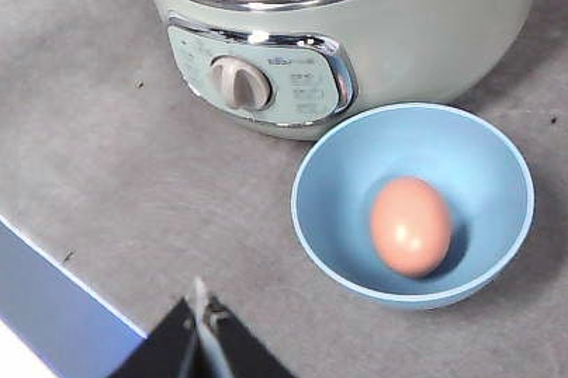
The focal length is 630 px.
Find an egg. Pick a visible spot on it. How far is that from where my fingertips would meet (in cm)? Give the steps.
Where the fingertips would meet: pixel (200, 311), depth ≈ 13.4 cm
Egg: pixel (411, 226), depth ≈ 34.1 cm
Forward = object depth - fingertip depth = 34.1 - 13.4 = 20.7 cm
Right of the fingertips ≈ 11.3 cm
Down from the fingertips ≈ -0.6 cm
Straight-line distance = sqrt(forward^2 + right^2 + down^2) = sqrt(20.7^2 + 11.3^2 + (-0.6)^2) = 23.6 cm
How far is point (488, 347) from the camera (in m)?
0.332
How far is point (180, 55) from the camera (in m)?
0.401
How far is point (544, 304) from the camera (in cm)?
33.5
